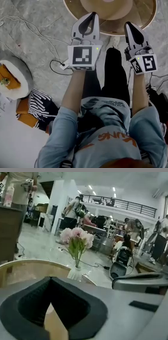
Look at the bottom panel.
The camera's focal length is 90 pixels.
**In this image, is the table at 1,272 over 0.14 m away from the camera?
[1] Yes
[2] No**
[1]

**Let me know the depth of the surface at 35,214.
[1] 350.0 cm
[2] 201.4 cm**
[1]

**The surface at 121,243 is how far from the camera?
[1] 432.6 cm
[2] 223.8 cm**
[2]

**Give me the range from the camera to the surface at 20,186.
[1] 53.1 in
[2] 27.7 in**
[2]

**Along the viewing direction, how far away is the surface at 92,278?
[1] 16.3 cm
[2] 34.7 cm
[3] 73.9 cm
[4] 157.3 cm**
[4]

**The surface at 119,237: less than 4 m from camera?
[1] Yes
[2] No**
[1]

